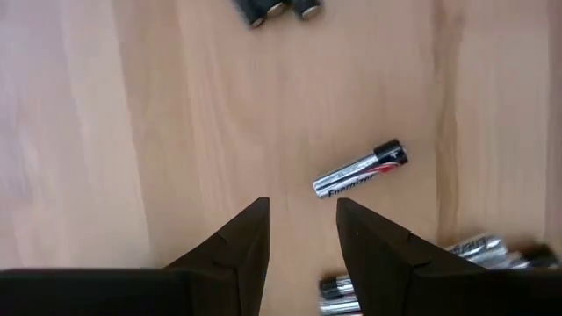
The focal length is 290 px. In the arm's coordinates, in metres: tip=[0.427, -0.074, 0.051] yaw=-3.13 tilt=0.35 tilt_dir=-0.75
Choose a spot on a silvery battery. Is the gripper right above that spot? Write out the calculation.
Silvery battery: pixel (360, 171)
Spot straight below the gripper: (323, 187)
Offset right in the image ≈ 0.019 m
Offset up in the image ≈ 0.010 m
Image right, in the arm's axes = (cos(yaw), sin(yaw)) = (cos(-3.13), sin(-3.13)) = (-1.000, -0.012)
Image up, in the arm's axes = (-sin(yaw), cos(yaw)) = (0.012, -1.000)
Move = offset right × image right + offset up × image up = 0.019 × (-1.000, -0.012) + 0.010 × (0.012, -1.000) = (-0.019, -0.010) m
Goal = tip + move = (0.427, -0.074) + (-0.019, -0.010) = (0.408, -0.084) m
Length of the move = √((-0.019)² + (-0.010)²) = 0.021 m
Lined up (within 0.02 m)? 0.021 ≥ 0.02, so no
